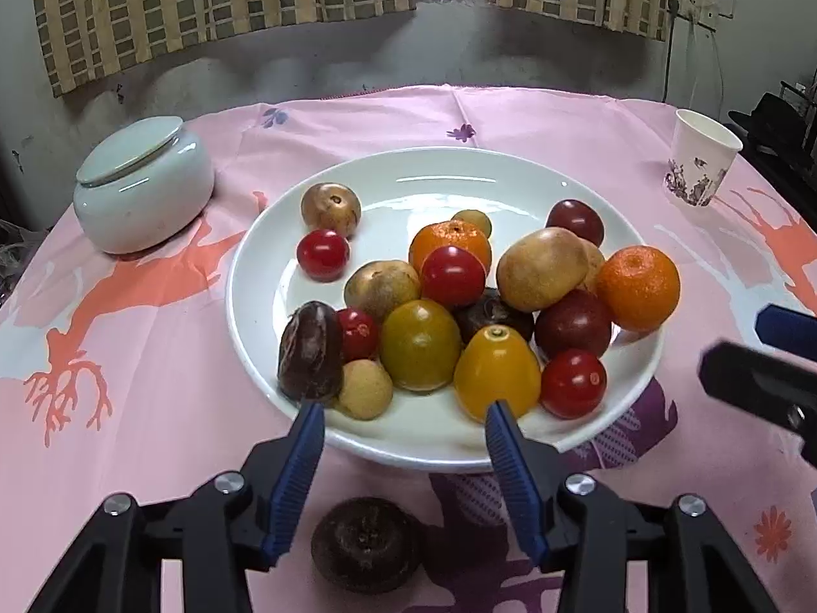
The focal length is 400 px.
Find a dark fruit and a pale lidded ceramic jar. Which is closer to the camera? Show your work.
Dark fruit: at (310, 361), depth ~ 14.8 cm
Pale lidded ceramic jar: at (143, 184), depth ~ 24.7 cm
Depths: 14.8 < 24.7
Answer: dark fruit
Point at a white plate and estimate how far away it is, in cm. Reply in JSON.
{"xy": [436, 181], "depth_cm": 29.7}
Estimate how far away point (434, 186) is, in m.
0.296
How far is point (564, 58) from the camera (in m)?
0.807
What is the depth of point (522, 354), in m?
0.155
